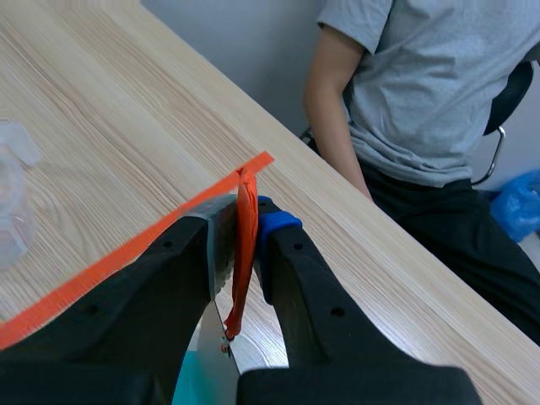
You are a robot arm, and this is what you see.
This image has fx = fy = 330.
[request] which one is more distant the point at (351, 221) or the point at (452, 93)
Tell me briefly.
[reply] The point at (452, 93).
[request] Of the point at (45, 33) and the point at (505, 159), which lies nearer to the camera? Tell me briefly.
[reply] The point at (45, 33).
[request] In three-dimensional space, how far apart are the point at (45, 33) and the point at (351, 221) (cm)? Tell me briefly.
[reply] Somewhere around 50.3cm.
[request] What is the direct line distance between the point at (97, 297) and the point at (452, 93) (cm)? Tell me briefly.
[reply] ~74.1cm
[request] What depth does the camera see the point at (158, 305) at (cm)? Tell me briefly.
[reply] Close to 7.7cm.
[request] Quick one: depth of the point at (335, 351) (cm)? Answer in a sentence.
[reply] It's roughly 5.7cm from the lens.
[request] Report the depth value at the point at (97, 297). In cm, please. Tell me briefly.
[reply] 6.6cm or so.
